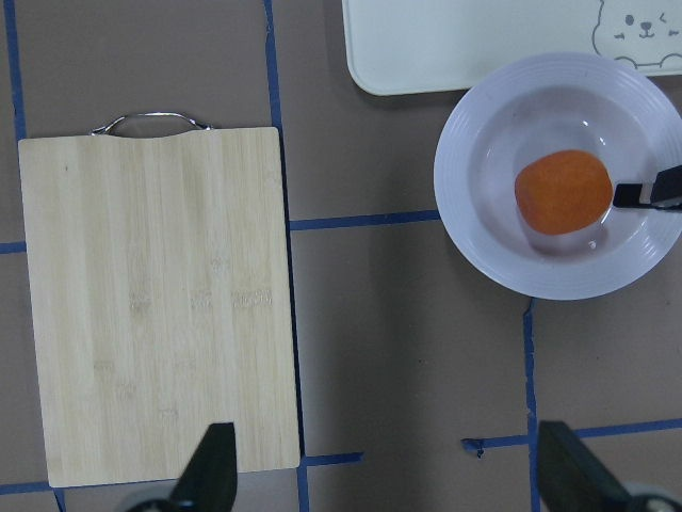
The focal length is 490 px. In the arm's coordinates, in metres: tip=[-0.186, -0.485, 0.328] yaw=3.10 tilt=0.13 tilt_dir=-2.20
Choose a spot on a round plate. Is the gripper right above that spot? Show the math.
Round plate: pixel (546, 104)
Where the gripper would land: (336, 313)
Error right in the picture ≈ 0.199 m
Error up in the picture ≈ 0.194 m
Picture right, in the arm's axes = (cos(yaw), sin(yaw)) = (cos(3.10), sin(3.10)) = (-0.999, 0.042)
Picture up, in the arm's axes = (-sin(yaw), cos(yaw)) = (-0.042, -0.999)
Move = error right * picture right + error up * picture up = 0.199 * (-0.999, 0.042) + 0.194 * (-0.042, -0.999) = (-0.207, -0.185) m
Target = tip + move = (-0.186, -0.485) + (-0.207, -0.185) = (-0.393, -0.670) m
Distance to move = sqrt((-0.207)^2 + (-0.185)^2) = 0.278 m
Lined up (within 0.02 m)? 0.278 >= 0.02, so no
